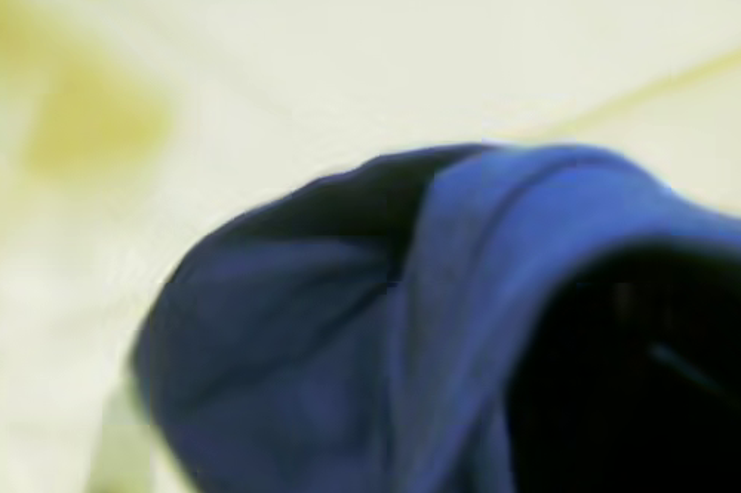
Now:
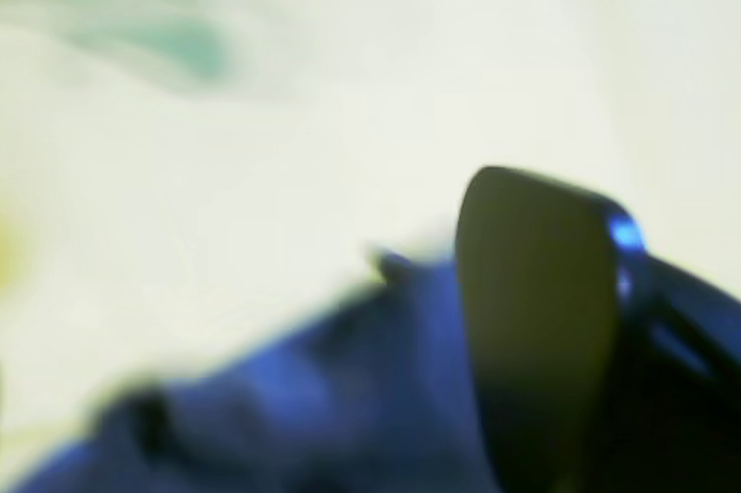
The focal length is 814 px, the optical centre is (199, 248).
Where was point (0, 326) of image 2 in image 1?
[158, 175]
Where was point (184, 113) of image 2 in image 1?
out of view
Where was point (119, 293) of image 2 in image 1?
[267, 114]
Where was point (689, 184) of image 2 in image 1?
out of view
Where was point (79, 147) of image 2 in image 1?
out of view
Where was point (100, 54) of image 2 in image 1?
out of view
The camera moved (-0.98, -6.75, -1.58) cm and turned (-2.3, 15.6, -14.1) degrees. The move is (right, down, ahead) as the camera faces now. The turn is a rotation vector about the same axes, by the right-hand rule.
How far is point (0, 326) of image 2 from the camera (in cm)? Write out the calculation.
Match in image 1: (158, 175)
Lens distortion: small
Corrected for the turn = (158, 175) rotated by (2.3, -15.6, 14.1) degrees = (-47, 101)
Parallax in y = 101 - 326 = -225 px
Pixels from centre = 101 - 248 = -147 px
Depth = (focal length × move down - pixels from centre × move ahead) / parallax = (814 × (-6.75) - (-147) × (-1.58)) / (-225) = (-5494.5 - 232.26) / (-225) = -5726.76 / (-225) = 25.5 cm
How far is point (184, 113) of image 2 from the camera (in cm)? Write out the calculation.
Match in image 1: out of view, so can't triangulate
Depth ≈ 28.3 cm
